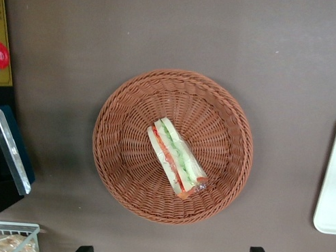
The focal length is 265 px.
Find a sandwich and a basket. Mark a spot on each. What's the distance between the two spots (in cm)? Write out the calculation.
Sandwich: pixel (177, 165), depth ≈ 43.8 cm
Basket: pixel (124, 121), depth ≈ 50.7 cm
Gap across the image ≈ 13.5 cm
Depth gap = 50.7 - 43.8 = 6.9 cm
Distance = sqrt(gap across the image^2 + depth gap^2) = sqrt(13.5^2 + 6.9^2) = 15.2 cm
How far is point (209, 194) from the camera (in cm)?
53.7
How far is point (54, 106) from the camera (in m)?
0.517
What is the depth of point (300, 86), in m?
0.483
